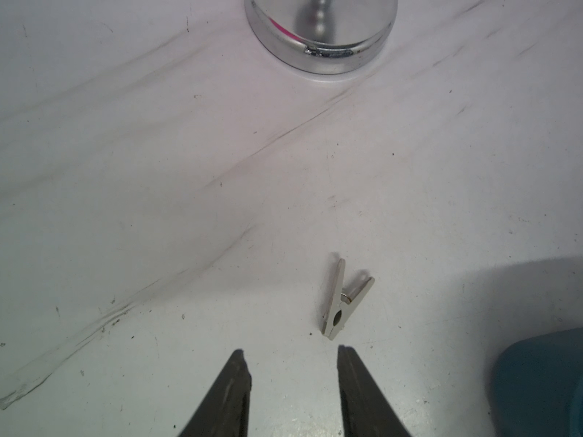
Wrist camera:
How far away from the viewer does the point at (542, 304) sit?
The depth of the point at (542, 304) is 0.219m.

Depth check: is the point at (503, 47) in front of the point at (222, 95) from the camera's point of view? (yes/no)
No.

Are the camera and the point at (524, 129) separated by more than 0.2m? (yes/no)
Yes.

